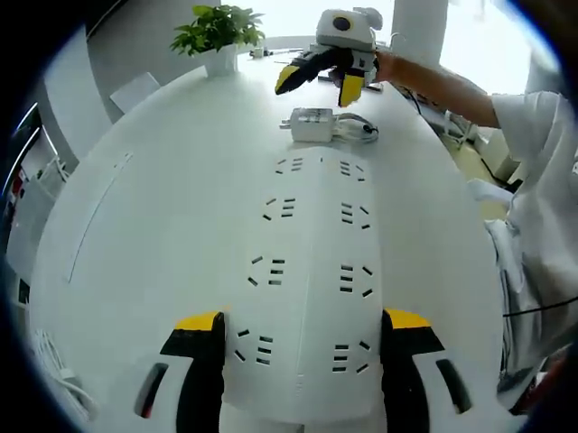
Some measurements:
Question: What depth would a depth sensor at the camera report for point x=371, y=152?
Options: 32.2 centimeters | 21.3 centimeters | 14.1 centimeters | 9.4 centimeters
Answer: 21.3 centimeters

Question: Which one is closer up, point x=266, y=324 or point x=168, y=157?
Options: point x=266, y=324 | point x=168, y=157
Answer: point x=266, y=324

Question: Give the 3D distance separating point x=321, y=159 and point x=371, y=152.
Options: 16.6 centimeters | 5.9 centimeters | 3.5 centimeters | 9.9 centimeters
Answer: 9.9 centimeters

